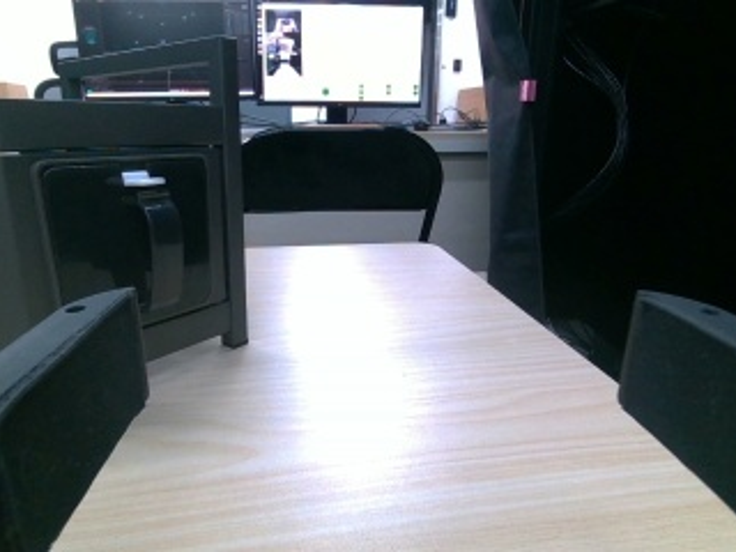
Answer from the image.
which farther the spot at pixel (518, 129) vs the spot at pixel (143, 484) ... spot at pixel (518, 129)
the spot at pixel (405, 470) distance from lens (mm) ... 129
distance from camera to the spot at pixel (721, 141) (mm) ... 1114
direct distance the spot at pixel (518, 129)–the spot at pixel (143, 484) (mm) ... 1409
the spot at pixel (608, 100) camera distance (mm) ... 1345
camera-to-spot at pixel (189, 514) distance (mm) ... 109
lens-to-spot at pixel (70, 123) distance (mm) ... 124
